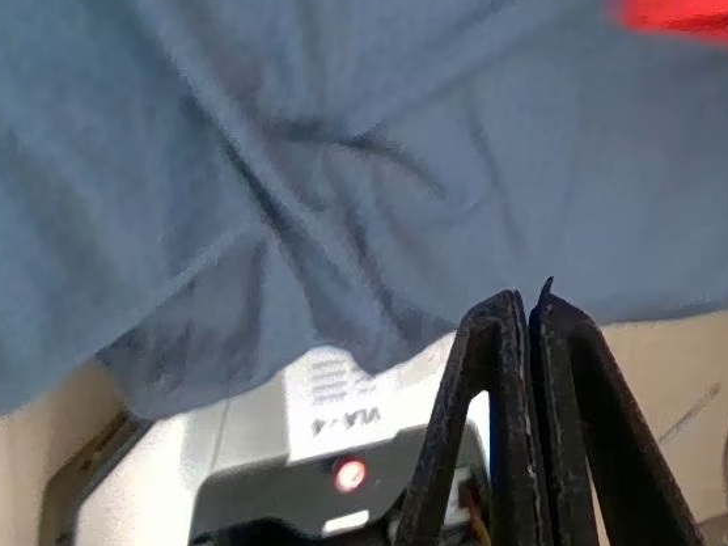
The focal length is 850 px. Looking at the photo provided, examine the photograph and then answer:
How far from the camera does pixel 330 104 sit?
12.44 inches

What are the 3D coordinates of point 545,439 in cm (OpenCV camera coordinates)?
(2.2, 2.0, 9.9)

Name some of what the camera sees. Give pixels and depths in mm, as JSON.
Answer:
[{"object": "sheet", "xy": [136, 66], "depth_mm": 286}]

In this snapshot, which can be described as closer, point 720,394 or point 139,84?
point 139,84

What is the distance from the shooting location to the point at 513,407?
0.335 feet

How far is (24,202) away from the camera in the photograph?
0.294 metres

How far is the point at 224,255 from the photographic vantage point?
322mm

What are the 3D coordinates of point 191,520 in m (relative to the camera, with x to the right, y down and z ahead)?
(-0.139, 0.201, 0.693)

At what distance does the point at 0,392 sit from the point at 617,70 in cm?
28.4

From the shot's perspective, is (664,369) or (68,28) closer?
(68,28)

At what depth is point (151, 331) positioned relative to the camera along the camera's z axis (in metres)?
0.378

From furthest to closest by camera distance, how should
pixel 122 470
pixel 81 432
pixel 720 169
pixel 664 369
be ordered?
pixel 664 369 → pixel 81 432 → pixel 122 470 → pixel 720 169

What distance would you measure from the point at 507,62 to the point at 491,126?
26 millimetres

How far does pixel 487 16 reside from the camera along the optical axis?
332mm

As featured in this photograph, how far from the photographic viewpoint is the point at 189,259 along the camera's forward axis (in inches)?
11.82

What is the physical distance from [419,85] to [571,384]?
0.238 metres

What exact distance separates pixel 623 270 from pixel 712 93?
0.303ft

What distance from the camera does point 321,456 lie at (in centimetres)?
72.5
